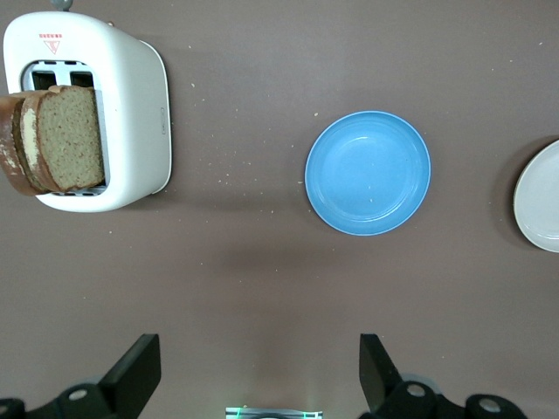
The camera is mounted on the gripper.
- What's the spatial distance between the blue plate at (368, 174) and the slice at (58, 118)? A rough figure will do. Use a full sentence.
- The 3D distance between the blue plate at (368, 174) and the slice at (58, 118) comes to 0.42 m.
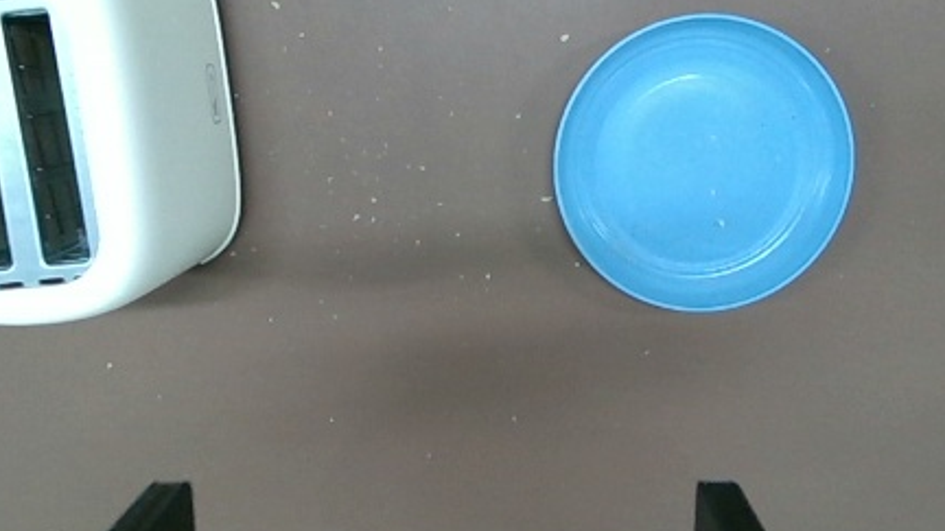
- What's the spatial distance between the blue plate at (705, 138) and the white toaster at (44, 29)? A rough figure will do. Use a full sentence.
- The 3D distance between the blue plate at (705, 138) and the white toaster at (44, 29) comes to 0.41 m.
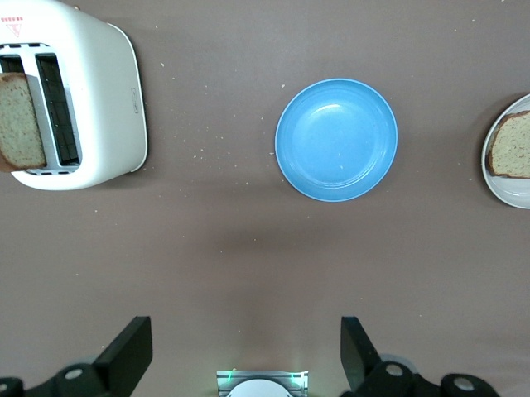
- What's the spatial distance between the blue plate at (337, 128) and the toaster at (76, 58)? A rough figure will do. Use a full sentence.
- The 3D distance between the blue plate at (337, 128) and the toaster at (76, 58) comes to 0.38 m.
